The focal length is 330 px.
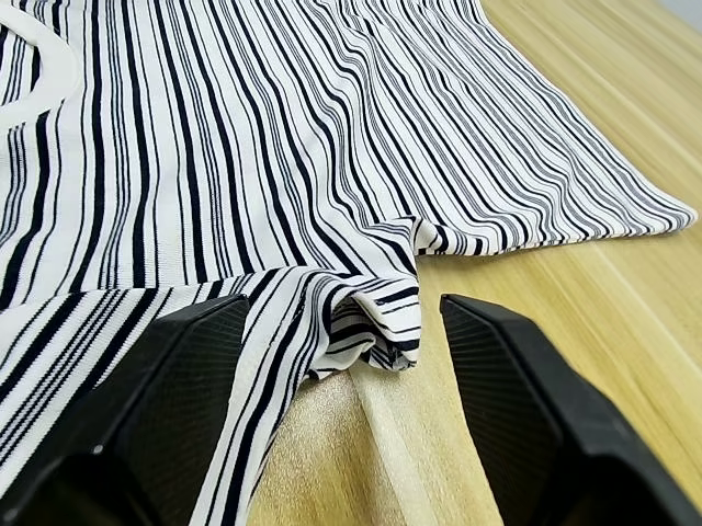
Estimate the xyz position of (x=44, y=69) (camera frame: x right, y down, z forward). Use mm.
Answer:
(-164, -113, 173)

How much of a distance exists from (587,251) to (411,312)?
0.136 metres

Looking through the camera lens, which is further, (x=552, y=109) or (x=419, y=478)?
(x=552, y=109)

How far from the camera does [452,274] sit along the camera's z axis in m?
0.163

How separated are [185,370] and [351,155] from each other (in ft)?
0.516

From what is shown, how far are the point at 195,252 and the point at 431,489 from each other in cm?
12.3

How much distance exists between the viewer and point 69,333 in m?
0.102

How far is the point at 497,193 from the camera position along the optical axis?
0.205 metres

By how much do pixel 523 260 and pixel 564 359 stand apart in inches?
5.26

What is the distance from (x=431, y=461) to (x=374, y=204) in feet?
0.396

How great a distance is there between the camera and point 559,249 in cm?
19.1

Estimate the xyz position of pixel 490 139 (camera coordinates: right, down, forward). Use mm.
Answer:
(99, -100, 236)

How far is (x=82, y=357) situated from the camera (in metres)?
0.101

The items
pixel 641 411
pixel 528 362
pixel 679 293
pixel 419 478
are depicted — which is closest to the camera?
pixel 528 362

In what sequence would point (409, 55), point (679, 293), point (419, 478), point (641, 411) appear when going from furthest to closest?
point (409, 55) > point (679, 293) > point (641, 411) > point (419, 478)

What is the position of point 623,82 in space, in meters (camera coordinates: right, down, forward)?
(0.304, -0.221, 0.367)

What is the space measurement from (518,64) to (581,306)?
268 millimetres

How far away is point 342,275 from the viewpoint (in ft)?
0.446

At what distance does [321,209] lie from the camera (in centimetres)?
16.3

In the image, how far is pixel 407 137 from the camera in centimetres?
21.3

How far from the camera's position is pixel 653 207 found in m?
0.232

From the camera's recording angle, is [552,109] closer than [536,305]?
No

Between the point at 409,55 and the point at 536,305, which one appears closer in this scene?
the point at 536,305
